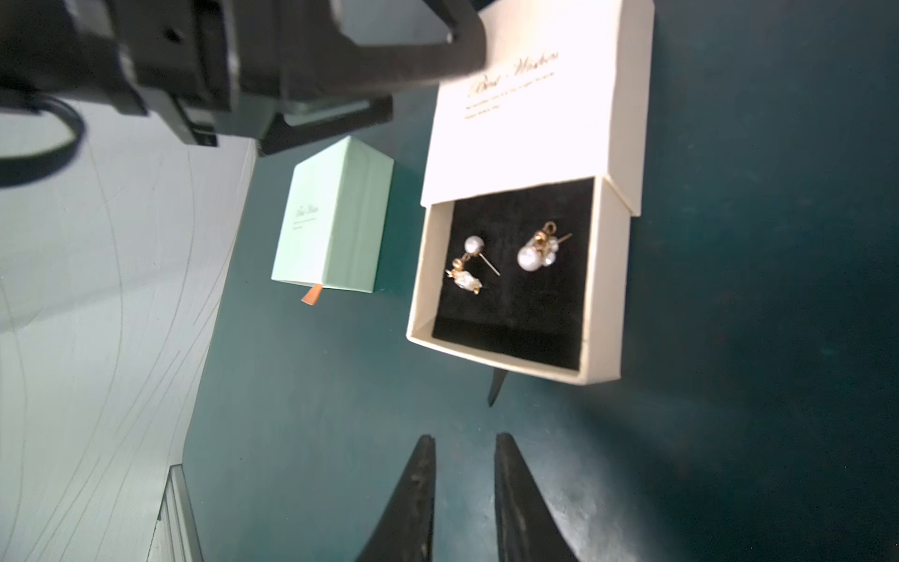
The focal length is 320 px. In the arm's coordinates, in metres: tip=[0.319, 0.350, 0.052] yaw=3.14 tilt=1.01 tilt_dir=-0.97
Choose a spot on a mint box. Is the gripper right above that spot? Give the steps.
Mint box: pixel (335, 218)
Spot straight below the gripper: (537, 443)
Offset right in the image: about -0.109 m
Offset up in the image: about 0.114 m
Image right, in the arm's axes = (cos(yaw), sin(yaw)) = (cos(3.14), sin(3.14)) = (-1.000, 0.002)
Image up, in the arm's axes = (-sin(yaw), cos(yaw)) = (-0.002, -1.000)
Move = offset right * image right + offset up * image up = -0.109 * (-1.000, 0.002) + 0.114 * (-0.002, -1.000) = (0.109, -0.114) m
New position = tip + move = (0.319, 0.350) + (0.109, -0.114) = (0.428, 0.236) m
Length of the move = sqrt(0.109^2 + (-0.114)^2) = 0.158 m
Lined up (within 0.02 m)? 0.158 >= 0.02, so no
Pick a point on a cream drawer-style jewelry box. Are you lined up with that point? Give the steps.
Cream drawer-style jewelry box: pixel (539, 122)
Spot straight below the gripper: (537, 443)
Offset right in the image: about 0.032 m
Offset up in the image: about 0.097 m
Image right, in the arm's axes = (cos(yaw), sin(yaw)) = (cos(3.14), sin(3.14)) = (-1.000, 0.002)
Image up, in the arm's axes = (-sin(yaw), cos(yaw)) = (-0.002, -1.000)
Move = offset right * image right + offset up * image up = 0.032 * (-1.000, 0.002) + 0.097 * (-0.002, -1.000) = (-0.032, -0.097) m
New position = tip + move = (0.319, 0.350) + (-0.032, -0.097) = (0.287, 0.253) m
Length of the move = sqrt((-0.032)^2 + (-0.097)^2) = 0.102 m
Lined up (within 0.02 m)? 0.102 >= 0.02, so no
